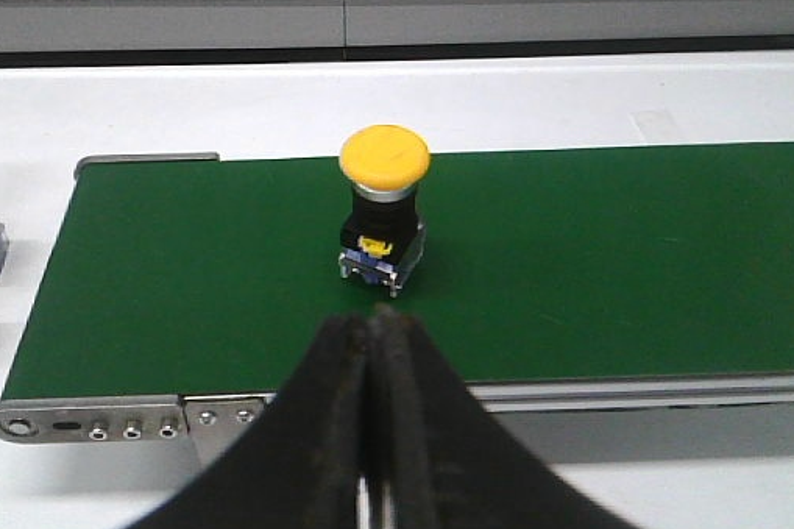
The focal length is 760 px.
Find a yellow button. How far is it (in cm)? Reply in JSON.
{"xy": [384, 158], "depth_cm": 31.9}
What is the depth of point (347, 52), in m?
0.623
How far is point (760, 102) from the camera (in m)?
0.583
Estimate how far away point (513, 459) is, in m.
0.074
